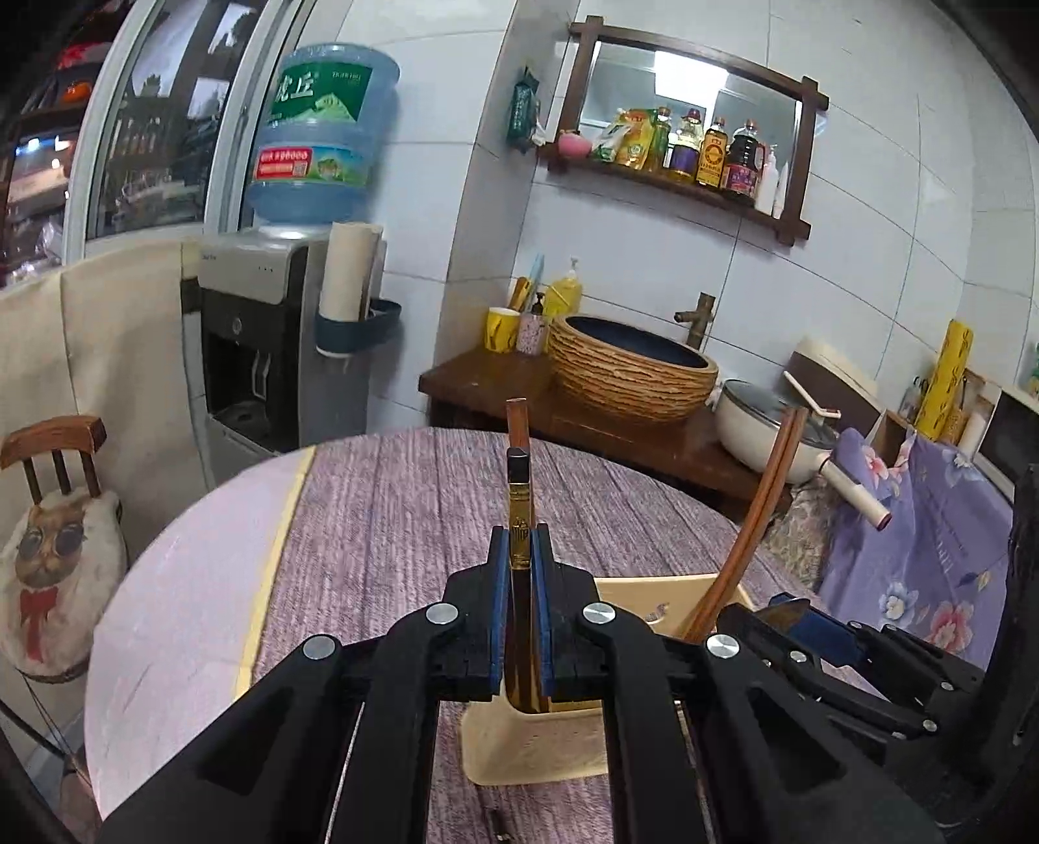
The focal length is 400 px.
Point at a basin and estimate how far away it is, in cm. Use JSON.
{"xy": [618, 367], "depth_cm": 67.6}
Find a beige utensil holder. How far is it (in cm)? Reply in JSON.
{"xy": [506, 745], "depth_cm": 12.8}
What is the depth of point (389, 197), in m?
0.691
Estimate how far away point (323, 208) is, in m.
0.580
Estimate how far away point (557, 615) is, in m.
0.075
